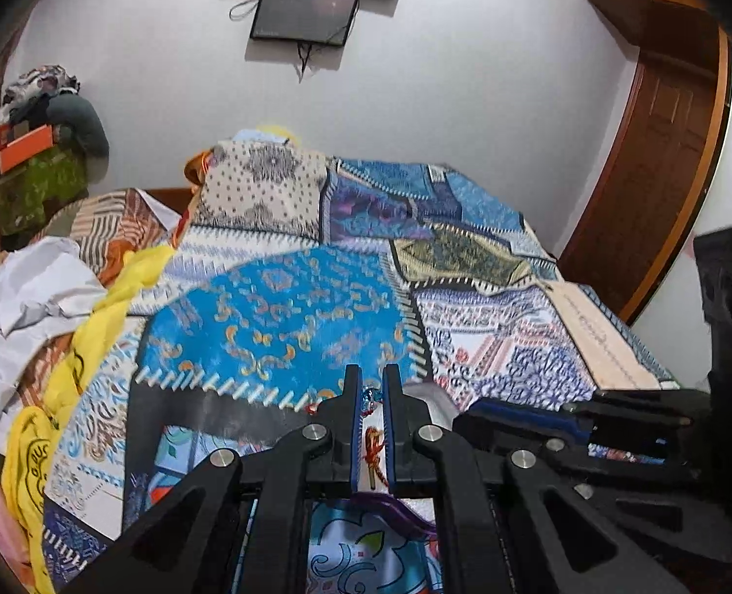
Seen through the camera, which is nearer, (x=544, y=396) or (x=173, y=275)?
(x=544, y=396)

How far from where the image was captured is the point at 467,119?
1.270 meters

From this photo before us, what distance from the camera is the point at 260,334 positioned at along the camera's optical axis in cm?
20.8

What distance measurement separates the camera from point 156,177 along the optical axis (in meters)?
1.107

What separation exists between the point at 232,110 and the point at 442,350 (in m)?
1.333

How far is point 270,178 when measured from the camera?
462 mm

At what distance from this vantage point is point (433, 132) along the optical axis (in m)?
1.302

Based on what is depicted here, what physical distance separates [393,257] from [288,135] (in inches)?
43.40

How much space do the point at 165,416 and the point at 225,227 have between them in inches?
13.95

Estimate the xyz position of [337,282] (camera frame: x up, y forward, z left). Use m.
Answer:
(0.015, 0.310, 0.030)

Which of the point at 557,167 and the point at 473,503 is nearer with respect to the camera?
the point at 473,503

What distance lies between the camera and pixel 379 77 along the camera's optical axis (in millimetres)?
1075

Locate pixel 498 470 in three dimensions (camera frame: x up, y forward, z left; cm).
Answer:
(-4.5, 6.2, -3.4)

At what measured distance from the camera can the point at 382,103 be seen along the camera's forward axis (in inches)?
45.88

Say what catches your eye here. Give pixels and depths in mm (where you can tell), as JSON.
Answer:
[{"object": "patterned pillow", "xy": [260, 190], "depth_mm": 453}, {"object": "wooden door", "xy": [656, 155]}, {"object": "blue glass bead", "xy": [368, 397]}]

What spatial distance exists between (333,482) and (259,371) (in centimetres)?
13.6

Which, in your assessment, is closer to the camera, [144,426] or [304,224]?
[144,426]

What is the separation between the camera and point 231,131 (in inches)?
43.09
